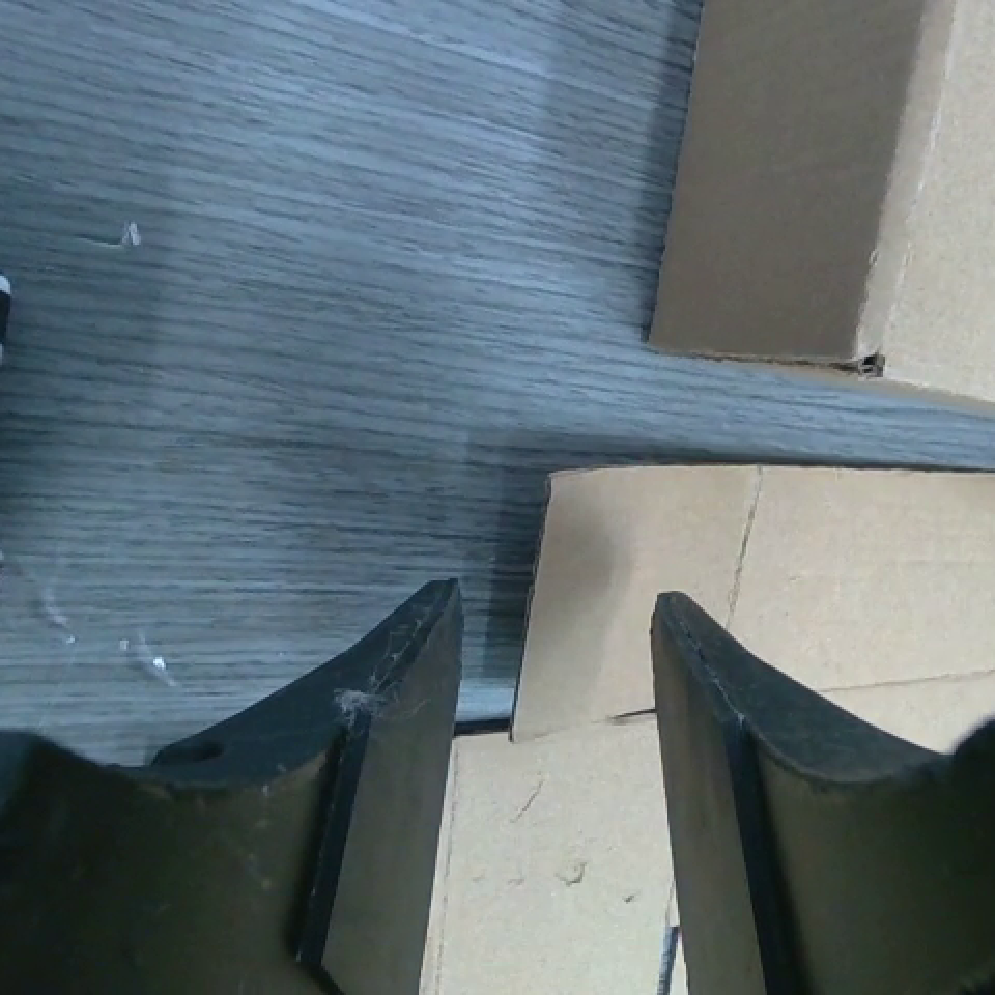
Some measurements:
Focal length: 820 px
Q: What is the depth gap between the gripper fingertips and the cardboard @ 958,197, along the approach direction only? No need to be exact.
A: 3 centimetres
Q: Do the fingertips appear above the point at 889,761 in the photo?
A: yes
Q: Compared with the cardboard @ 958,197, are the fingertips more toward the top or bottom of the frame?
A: bottom
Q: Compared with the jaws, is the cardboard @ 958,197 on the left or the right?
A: right
